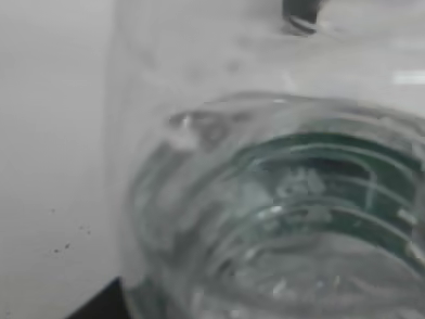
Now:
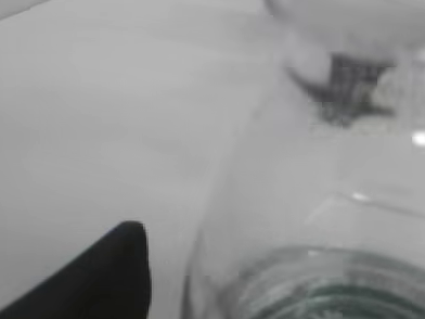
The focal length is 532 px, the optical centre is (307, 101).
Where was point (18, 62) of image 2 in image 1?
out of view
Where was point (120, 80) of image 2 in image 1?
[84, 20]
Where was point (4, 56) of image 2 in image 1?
out of view
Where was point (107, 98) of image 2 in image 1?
[70, 36]
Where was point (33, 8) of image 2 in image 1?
out of view
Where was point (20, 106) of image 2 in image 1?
out of view
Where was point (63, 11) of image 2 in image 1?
out of view
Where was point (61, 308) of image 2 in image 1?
on the gripper
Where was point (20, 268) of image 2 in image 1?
out of view
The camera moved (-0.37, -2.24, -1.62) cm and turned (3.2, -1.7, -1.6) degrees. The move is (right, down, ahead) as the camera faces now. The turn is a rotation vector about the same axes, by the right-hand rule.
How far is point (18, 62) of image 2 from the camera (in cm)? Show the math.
Same point in image 1: out of view, so can't triangulate
Estimated depth ≈ 38.2 cm
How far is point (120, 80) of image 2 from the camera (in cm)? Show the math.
Same point in image 1: (84, 20)
Lens distortion: small
Corrected for the turn = (84, 20) rotated by (-3.2, 1.7, 1.6) degrees = (106, 45)
Disparity in y = 45 - 80 = -35 px
Pixels from centre = 45 - 101 = -56 px
Depth = (focal length × move down - pixels from centre × move ahead) / disparity = (532 × (-2.24) - (-56) × (-1.62)) / (-35) = (-1191.68 - 90.72) / (-35) = -1282.4 / (-35) = 36.6 cm
